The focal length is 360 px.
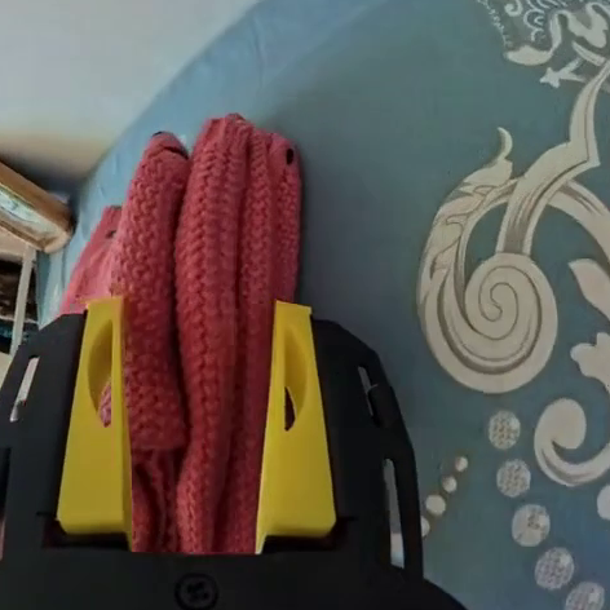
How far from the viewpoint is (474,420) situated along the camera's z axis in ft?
0.483

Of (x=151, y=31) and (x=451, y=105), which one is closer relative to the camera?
(x=451, y=105)

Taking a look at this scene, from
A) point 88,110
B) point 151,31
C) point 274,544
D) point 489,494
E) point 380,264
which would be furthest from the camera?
point 88,110

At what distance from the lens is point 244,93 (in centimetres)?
29.3

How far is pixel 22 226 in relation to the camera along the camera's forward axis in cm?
82.7

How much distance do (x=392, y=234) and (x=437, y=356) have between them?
0.065 m

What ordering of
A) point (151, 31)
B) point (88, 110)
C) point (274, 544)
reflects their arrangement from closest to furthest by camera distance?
point (274, 544) < point (151, 31) < point (88, 110)

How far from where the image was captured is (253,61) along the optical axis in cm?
29.1

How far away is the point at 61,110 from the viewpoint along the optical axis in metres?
0.475

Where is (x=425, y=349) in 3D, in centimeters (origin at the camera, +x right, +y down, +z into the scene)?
(5.7, 2.0, 16.9)

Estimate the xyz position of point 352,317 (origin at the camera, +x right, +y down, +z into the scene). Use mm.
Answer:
(26, 6, 199)

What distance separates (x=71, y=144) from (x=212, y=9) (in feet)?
1.480

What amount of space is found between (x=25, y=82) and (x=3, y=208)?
1.801 ft

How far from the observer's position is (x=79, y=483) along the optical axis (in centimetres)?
5.4

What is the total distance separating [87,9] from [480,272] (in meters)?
0.484

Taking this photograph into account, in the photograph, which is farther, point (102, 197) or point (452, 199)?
point (102, 197)

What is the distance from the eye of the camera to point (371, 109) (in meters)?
0.203

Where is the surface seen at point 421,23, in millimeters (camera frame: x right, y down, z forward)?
(82, -165, 180)

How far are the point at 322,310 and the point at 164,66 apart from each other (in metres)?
0.433

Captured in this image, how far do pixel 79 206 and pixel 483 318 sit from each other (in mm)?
861

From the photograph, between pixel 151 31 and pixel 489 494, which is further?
pixel 151 31

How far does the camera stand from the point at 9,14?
0.258 meters

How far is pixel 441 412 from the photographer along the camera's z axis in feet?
0.519
